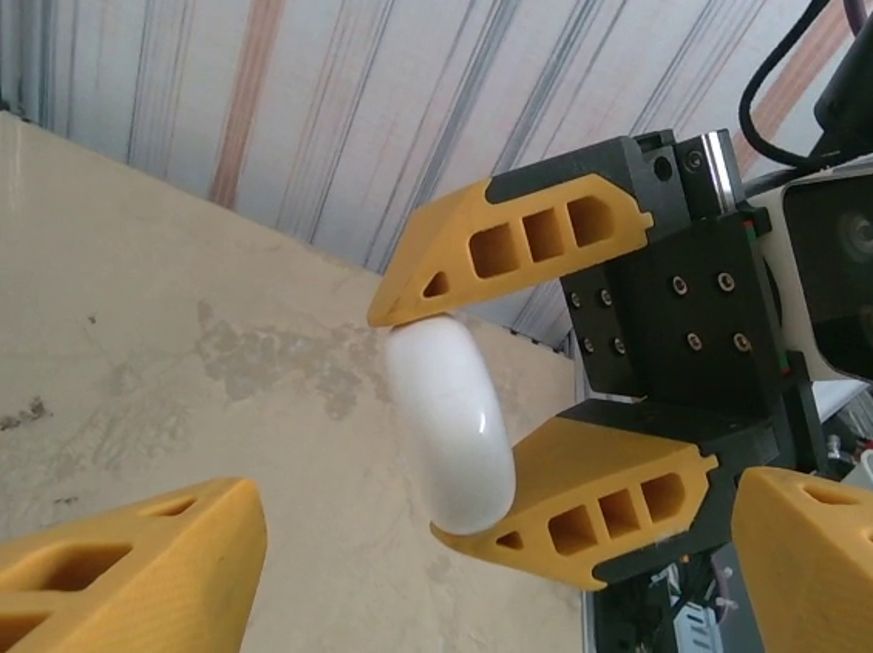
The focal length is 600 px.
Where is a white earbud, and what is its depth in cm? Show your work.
Pixel: (441, 386)
Edge pixels: (419, 322), (487, 528)
Size in pixels = √((487 − 419)² + (528 − 322)²) = 217 px
Physical size ≈ 4.5 cm
Distance = focal length × physical size ÷ size in pixels = 600 × 4.5 ÷ 217 = 12.4 cm
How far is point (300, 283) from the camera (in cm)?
63.4
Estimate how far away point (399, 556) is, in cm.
44.6
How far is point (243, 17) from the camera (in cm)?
63.3
